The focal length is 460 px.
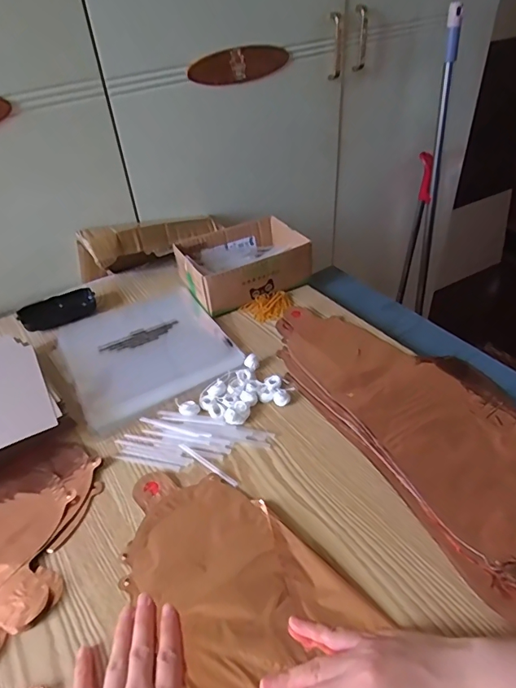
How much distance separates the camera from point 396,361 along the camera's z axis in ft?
1.891

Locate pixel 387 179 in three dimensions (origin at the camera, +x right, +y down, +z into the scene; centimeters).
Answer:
(32.0, -40.9, 113.1)

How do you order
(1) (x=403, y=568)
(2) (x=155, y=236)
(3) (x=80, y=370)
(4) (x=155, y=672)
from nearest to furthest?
(4) (x=155, y=672)
(1) (x=403, y=568)
(3) (x=80, y=370)
(2) (x=155, y=236)

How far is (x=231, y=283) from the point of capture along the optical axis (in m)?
0.651

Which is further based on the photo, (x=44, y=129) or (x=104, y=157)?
(x=104, y=157)

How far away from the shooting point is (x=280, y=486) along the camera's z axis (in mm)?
457

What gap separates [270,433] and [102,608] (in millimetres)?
229

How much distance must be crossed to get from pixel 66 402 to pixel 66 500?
141 millimetres

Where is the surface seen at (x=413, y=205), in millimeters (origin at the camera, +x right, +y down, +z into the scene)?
(398, -355, 1164)

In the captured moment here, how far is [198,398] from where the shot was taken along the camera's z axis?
0.548 meters

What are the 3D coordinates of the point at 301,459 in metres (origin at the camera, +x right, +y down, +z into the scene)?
(0.046, 0.122, 0.481)

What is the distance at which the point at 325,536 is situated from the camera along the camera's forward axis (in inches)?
16.44

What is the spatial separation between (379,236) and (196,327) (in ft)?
2.485

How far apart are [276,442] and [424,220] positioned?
0.904 metres

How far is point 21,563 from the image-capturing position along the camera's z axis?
0.406m

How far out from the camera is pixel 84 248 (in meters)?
0.748

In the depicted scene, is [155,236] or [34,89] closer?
[34,89]

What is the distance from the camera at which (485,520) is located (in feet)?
1.365

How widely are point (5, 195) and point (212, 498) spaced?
1.743 feet

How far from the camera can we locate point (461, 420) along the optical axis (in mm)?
501

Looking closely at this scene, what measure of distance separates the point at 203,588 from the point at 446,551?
0.214m

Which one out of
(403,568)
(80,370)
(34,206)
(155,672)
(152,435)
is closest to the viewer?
(155,672)

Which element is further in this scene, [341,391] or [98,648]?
[341,391]
